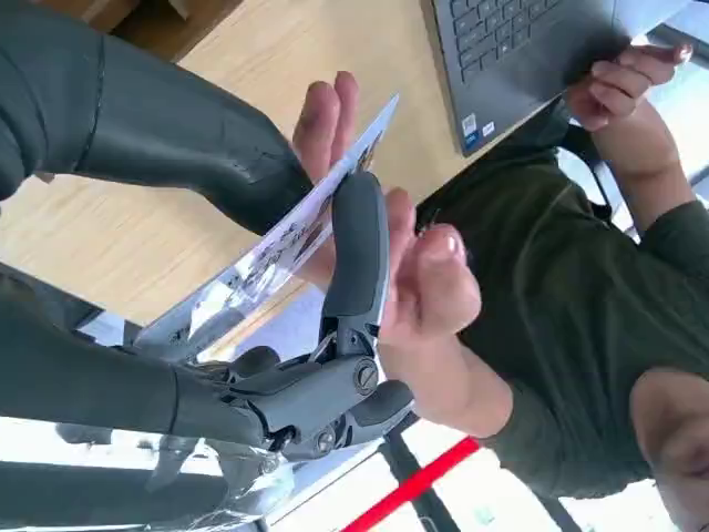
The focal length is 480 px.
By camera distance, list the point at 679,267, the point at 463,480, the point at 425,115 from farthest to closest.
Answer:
the point at 463,480 → the point at 679,267 → the point at 425,115

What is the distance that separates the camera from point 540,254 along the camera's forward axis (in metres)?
0.782

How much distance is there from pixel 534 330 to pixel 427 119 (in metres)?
0.370

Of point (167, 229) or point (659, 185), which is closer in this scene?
point (167, 229)

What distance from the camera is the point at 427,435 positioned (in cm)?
322.4

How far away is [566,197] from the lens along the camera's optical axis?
2.838 feet

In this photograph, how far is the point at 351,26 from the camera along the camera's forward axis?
406mm

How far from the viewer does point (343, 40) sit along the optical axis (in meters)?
0.412

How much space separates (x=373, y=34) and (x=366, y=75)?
37 millimetres

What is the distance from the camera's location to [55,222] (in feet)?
1.220

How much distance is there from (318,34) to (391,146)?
0.162 metres

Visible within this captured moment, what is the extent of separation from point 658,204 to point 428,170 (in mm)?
404

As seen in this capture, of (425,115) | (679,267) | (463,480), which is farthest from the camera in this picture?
(463,480)

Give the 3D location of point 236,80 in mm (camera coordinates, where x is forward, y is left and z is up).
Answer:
(382, 96, 150)

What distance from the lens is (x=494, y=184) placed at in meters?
0.880

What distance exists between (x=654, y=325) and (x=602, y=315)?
0.063 m

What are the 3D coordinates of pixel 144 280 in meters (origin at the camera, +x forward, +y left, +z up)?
(0.461, 0.207, -0.015)

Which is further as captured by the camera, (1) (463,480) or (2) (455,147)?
(1) (463,480)

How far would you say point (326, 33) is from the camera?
398mm

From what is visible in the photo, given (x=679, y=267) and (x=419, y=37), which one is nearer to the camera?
(x=419, y=37)

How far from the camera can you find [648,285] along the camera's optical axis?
0.700 meters

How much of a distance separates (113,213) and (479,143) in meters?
0.412

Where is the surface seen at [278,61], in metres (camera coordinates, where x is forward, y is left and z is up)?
(0.390, 0.063, 0.168)
